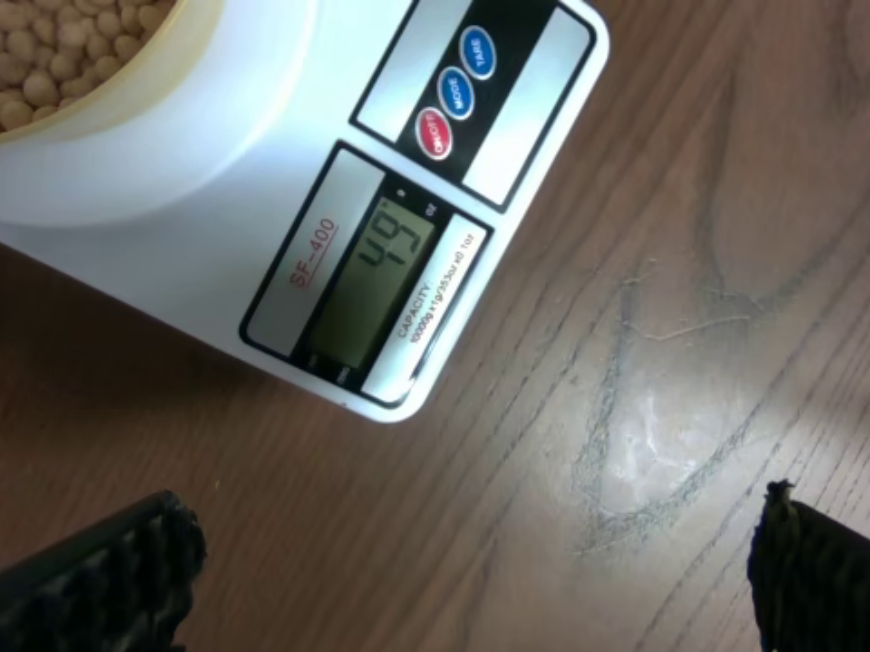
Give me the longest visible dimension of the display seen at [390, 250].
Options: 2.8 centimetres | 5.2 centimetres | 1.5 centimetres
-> 5.2 centimetres
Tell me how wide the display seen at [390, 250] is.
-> 1.9 centimetres
